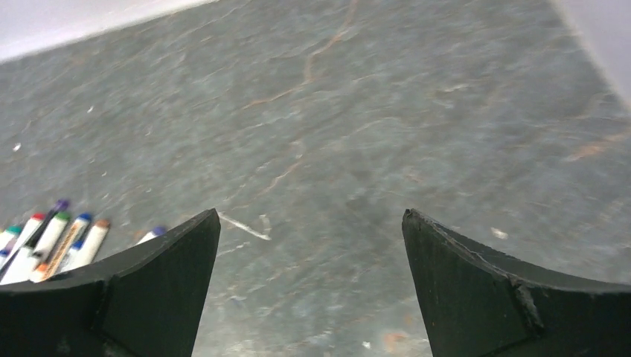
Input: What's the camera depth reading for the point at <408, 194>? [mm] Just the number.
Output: 292
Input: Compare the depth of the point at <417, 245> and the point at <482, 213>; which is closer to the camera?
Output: point at <417, 245>
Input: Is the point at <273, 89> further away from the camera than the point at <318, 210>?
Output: yep
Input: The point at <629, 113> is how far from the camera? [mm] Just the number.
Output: 289
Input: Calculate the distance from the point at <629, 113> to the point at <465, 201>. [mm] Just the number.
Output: 170
